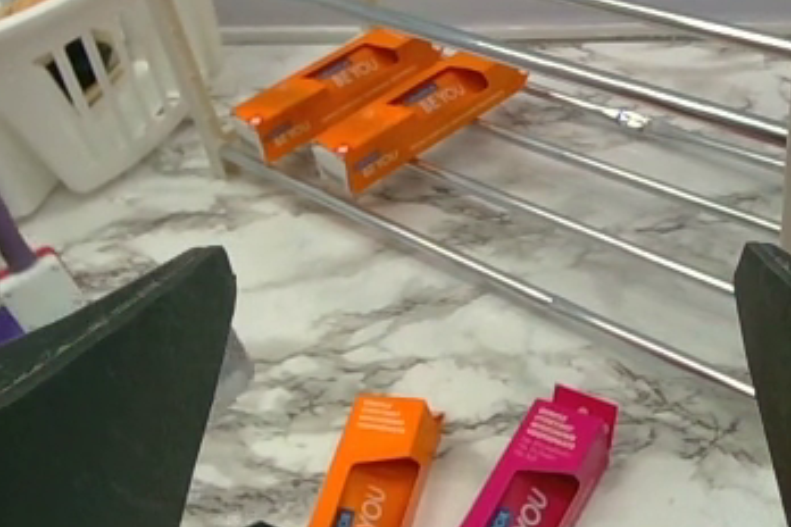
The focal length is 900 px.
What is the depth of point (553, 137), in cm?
67.1
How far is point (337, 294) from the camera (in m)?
0.565
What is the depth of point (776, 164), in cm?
60.8
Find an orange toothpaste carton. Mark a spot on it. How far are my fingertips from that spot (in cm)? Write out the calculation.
Where the fingertips would meet: pixel (478, 266), depth ≈ 14.9 cm
Orange toothpaste carton: pixel (460, 87), depth ≈ 63.8 cm
Forward = object depth - fingertip depth = 63.8 - 14.9 = 48.9 cm
Right of the fingertips ≈ -3.3 cm
Down from the fingertips ≈ -6.3 cm
Straight-line distance = sqrt(forward^2 + right^2 + down^2) = sqrt(48.9^2 + (-3.3)^2 + (-6.3)^2) = 49.4 cm
